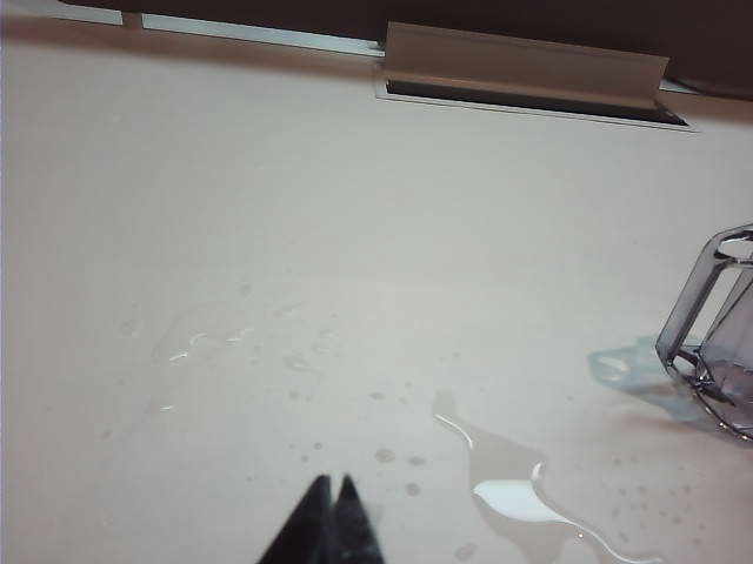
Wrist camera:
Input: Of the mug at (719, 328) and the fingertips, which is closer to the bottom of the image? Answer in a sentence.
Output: The fingertips are nearer the bottom of the image than the mug at (719, 328).
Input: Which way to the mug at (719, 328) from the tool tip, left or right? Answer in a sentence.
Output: To grasp the mug at (719, 328), the jaws have to slide right.
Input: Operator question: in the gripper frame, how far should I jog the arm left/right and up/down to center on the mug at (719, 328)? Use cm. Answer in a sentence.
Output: The sideways and vertical offset from the gripper's axis to the mug at (719, 328) is 17.8 cm to the right and 7.4 cm down.
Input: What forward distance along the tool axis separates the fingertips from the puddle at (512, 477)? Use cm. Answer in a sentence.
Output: The axial distance from the jaws to the puddle at (512, 477) is 10.2 cm.
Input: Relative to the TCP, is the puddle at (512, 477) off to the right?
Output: Yes.
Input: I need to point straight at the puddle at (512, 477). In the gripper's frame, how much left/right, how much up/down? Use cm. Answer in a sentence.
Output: To center the puddle at (512, 477) on the tool axis, the gripper moves 6.4 cm to the right and 11.2 cm down.
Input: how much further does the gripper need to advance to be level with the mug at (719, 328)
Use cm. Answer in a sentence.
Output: Ignoring sideways offset, the mug at (719, 328) is ahead of the fingertips along the approach axis by 16.6 cm.
